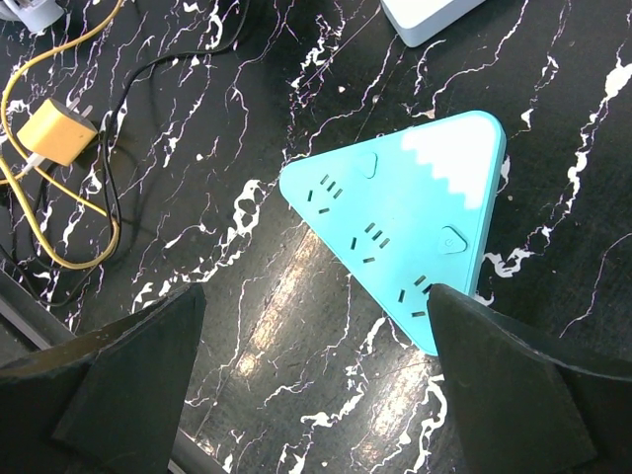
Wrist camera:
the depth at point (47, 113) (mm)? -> 315mm
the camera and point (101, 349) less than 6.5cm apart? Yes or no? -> no
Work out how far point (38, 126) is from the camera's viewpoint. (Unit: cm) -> 32cm
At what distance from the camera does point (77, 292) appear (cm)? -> 35cm
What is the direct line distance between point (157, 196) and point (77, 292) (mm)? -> 122mm
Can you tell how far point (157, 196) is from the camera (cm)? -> 33cm
